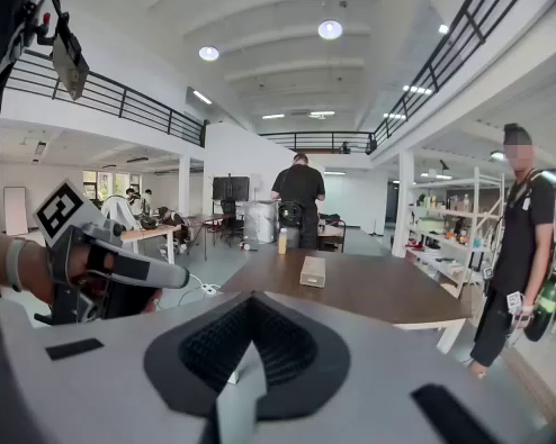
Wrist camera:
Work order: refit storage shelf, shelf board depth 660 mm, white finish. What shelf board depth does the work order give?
The work order gives a shelf board depth of 660 mm.
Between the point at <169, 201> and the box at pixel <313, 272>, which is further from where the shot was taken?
the point at <169, 201>
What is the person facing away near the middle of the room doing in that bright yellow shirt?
The shirt is black, not yellow.
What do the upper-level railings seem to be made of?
Dark painted metal
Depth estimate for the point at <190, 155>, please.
4.60 m
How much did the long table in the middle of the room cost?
The photo can't show what the table cost.
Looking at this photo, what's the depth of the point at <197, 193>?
7.16 m
